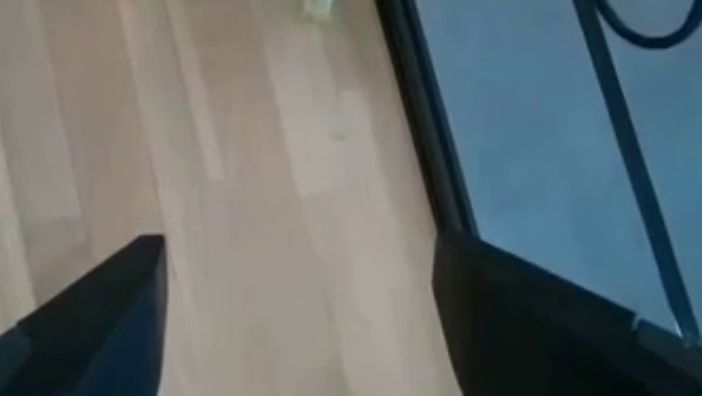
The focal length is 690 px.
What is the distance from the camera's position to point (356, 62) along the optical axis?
1.615 feet

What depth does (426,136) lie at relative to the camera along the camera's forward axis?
1.633 feet

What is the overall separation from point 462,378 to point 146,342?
4.4 cm

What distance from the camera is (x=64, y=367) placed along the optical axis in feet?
0.21

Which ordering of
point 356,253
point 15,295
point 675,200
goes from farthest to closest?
point 675,200 > point 356,253 > point 15,295

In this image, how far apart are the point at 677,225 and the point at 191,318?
169.2 cm

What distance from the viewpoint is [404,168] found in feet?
1.64

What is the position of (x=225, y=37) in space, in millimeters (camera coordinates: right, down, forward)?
(-84, -107, 445)

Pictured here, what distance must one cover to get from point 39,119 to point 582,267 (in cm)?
149.2

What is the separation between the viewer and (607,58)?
5.997 ft

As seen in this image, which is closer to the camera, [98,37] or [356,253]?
[98,37]

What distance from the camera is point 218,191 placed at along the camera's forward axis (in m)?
0.43

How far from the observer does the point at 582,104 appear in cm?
176.3

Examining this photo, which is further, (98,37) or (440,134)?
(440,134)

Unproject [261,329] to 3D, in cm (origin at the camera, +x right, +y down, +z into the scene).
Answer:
(-5.7, 8.1, 42.9)

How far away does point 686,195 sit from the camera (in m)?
1.88

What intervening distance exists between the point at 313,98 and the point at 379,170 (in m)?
0.07

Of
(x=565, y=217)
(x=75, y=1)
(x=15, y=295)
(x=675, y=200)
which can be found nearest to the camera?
(x=15, y=295)

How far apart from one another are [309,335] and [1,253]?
0.656 feet

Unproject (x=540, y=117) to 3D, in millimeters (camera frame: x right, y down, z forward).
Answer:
(432, -190, 1687)

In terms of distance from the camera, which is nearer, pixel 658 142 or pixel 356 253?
pixel 356 253

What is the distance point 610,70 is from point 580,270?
518 millimetres

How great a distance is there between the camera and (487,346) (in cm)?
9.4
